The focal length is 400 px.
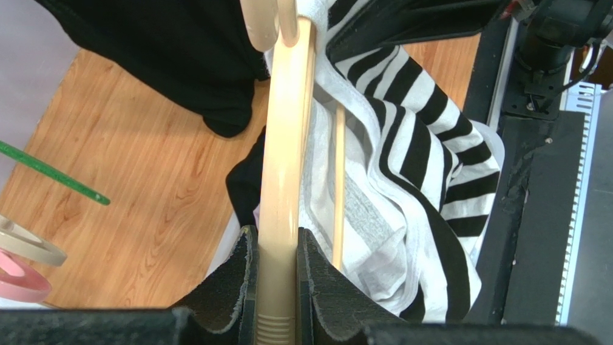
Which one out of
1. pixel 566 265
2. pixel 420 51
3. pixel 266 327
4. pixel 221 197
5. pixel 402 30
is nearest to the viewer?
pixel 266 327

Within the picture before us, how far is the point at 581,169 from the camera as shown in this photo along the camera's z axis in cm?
53.2

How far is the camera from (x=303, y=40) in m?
0.137

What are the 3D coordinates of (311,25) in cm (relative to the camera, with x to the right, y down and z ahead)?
(0.2, -5.2, 14.2)

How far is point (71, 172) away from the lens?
64.9 cm

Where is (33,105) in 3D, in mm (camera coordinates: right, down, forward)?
(-494, -122, 683)

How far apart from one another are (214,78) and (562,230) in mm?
499

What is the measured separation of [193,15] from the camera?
486 mm

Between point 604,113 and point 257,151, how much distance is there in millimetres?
471

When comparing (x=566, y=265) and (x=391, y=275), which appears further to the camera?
(x=566, y=265)

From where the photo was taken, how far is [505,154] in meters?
0.555

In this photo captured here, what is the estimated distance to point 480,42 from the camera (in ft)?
2.068

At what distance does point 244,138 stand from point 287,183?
51.1 centimetres

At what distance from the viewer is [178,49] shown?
1.688 ft

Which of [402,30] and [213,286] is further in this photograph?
[402,30]

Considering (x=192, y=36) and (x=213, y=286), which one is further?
(x=192, y=36)

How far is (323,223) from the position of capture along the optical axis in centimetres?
21.1

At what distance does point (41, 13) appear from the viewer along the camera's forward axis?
661 mm

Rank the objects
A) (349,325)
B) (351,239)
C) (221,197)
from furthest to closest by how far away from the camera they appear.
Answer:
(221,197) > (351,239) > (349,325)

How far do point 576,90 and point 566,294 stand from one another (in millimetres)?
284

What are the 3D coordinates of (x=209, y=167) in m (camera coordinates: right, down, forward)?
(-0.154, -0.008, 0.614)

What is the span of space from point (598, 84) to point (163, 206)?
0.651 m

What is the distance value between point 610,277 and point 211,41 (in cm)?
57.0
